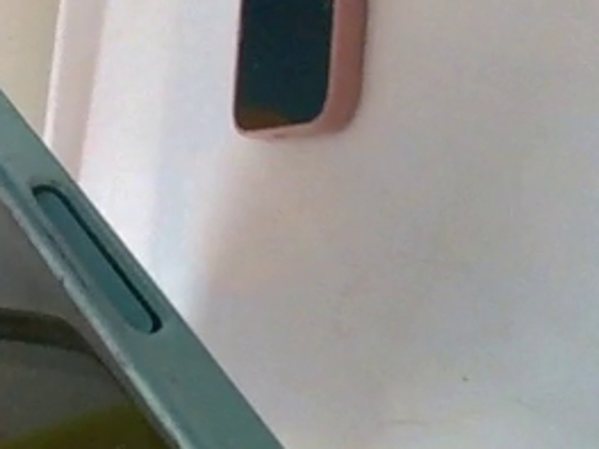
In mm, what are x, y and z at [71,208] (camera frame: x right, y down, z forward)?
(-20, -1, 76)

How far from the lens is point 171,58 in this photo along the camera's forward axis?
445 millimetres

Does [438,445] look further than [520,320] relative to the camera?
Yes

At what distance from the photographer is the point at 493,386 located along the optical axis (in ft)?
0.770

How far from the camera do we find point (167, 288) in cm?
42.3

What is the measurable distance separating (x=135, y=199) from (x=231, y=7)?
0.427 ft

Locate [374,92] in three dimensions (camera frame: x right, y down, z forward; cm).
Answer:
(2.2, -4.2, 29.0)

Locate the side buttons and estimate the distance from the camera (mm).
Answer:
[96, 258], 73 mm

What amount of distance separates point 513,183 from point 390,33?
0.074 metres

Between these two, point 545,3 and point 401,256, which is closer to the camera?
point 545,3

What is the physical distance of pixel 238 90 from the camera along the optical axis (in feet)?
1.151

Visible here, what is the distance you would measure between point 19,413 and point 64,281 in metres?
0.017

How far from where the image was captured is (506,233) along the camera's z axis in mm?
235

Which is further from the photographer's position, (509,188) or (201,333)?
(201,333)

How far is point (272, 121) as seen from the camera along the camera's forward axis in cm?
32.5

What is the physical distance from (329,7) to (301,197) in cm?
6.7

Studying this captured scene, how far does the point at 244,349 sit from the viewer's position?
35.0 cm

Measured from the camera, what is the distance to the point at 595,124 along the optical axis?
8.44 inches
